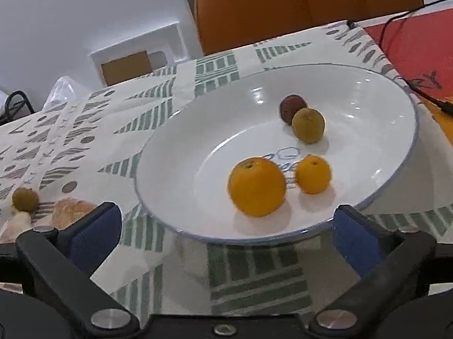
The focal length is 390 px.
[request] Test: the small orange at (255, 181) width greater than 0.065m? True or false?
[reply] false
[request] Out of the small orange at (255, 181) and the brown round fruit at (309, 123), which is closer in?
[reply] the small orange
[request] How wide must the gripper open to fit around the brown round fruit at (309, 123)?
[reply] 0.026m
